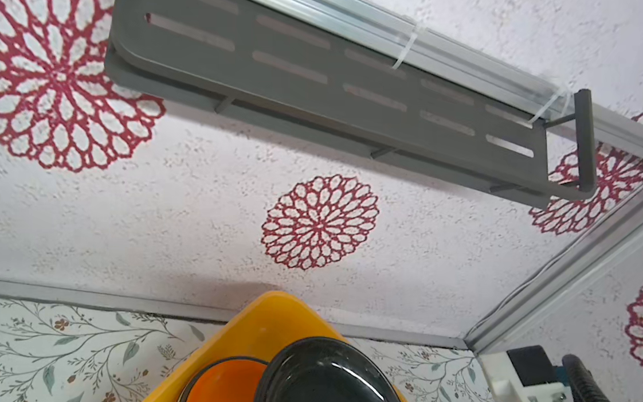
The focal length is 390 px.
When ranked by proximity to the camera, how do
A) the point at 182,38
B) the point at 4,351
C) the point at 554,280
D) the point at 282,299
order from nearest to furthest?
the point at 182,38 < the point at 4,351 < the point at 282,299 < the point at 554,280

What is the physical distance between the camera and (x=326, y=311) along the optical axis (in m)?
0.702

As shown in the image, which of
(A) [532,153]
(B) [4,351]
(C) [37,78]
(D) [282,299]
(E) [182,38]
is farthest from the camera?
(D) [282,299]

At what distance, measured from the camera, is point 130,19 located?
10.14 inches

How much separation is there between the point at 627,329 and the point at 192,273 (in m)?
0.672

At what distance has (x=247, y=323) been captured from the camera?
50.4cm

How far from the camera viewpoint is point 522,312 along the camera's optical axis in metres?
0.824

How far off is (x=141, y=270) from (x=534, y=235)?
632 mm

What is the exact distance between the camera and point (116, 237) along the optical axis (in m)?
0.458

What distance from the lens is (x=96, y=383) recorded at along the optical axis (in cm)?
39.1

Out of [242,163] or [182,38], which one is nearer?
[182,38]

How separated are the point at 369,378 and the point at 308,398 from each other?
0.209 feet

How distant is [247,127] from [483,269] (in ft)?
1.700

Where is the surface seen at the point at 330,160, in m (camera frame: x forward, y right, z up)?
(0.506, 0.005, 0.046)

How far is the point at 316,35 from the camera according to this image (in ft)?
1.184

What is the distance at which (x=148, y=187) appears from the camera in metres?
0.434

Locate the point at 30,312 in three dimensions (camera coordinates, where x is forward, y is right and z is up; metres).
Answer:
(0.402, -0.363, -0.131)

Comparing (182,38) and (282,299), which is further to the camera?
(282,299)

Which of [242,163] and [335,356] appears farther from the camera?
[242,163]

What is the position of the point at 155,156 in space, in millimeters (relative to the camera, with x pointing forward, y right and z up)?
(414, -193, 49)

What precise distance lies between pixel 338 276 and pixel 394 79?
34.0cm

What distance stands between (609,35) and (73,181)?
612 mm

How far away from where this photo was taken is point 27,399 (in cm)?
33.8
